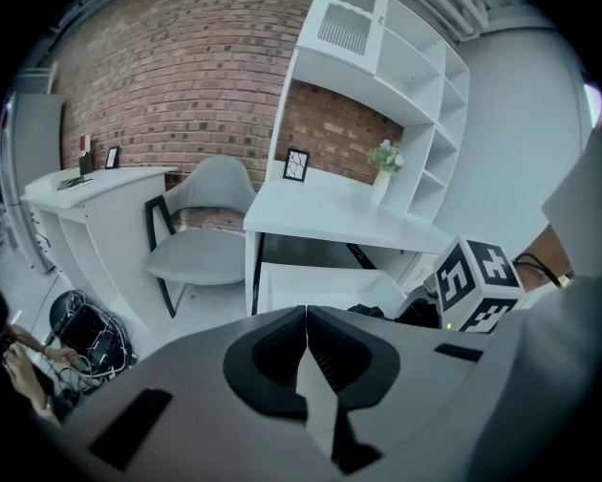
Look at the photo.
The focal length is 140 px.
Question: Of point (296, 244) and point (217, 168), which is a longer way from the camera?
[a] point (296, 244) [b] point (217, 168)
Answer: b

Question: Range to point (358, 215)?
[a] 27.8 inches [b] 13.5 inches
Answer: b

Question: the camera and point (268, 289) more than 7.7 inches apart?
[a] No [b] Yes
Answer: b

